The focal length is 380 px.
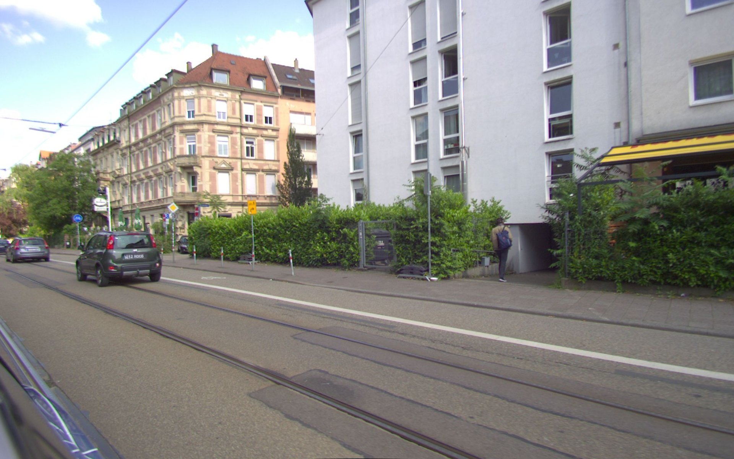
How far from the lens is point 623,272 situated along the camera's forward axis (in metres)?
8.47

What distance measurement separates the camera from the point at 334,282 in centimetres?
1192

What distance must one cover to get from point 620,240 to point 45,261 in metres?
28.3

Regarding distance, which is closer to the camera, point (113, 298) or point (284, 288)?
point (113, 298)

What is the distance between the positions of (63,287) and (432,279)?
11.1 metres

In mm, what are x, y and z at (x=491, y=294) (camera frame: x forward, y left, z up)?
(8943, -3058, -1517)

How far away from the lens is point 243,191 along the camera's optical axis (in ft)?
127

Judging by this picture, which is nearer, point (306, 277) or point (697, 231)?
point (697, 231)

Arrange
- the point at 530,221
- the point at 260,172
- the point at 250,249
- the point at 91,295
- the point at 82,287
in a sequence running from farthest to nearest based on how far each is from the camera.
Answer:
1. the point at 260,172
2. the point at 250,249
3. the point at 530,221
4. the point at 82,287
5. the point at 91,295

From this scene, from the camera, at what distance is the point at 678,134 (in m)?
11.8

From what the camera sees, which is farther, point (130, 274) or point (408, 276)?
point (408, 276)

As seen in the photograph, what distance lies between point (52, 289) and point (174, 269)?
150 inches

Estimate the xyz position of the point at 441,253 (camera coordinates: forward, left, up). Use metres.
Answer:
(11.43, -2.41, -0.73)

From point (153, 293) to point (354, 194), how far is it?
44.5 feet

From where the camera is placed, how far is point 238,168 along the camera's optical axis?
38556 millimetres

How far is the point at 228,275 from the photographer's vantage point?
1482 cm

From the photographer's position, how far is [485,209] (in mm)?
14568

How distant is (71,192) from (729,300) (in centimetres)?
5641

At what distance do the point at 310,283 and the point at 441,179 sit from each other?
9.09 meters

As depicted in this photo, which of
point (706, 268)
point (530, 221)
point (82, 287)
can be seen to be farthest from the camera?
point (530, 221)

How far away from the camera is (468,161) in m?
17.1

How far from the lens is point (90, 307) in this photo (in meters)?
8.08

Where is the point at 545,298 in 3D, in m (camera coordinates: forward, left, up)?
(8.36, -4.04, -1.49)
